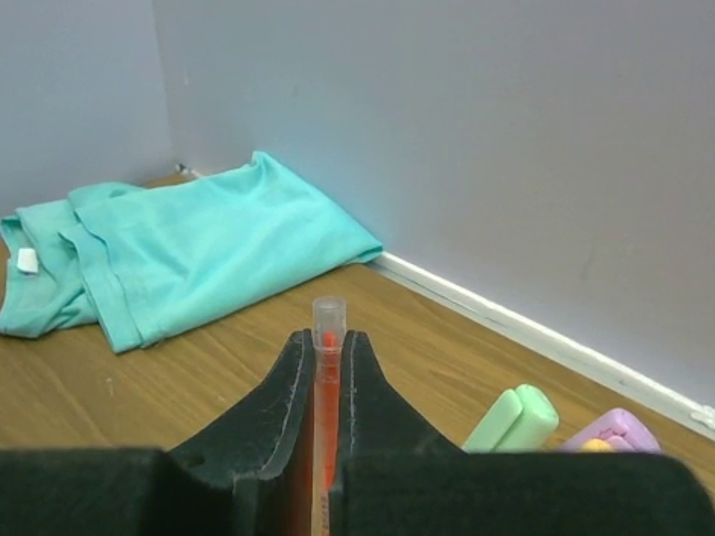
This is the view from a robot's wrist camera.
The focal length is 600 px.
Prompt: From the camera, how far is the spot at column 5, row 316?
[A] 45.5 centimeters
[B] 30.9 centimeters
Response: A

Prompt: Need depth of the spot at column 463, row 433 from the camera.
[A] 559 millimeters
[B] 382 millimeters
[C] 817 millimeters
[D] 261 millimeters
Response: B

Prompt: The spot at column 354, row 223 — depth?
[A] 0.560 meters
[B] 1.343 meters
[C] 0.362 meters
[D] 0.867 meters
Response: A

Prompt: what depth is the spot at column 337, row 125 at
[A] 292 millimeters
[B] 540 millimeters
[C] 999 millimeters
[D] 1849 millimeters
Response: B

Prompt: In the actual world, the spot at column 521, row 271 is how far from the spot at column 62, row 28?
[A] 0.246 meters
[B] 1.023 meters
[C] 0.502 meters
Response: C

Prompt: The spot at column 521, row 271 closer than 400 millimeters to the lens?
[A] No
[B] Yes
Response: A

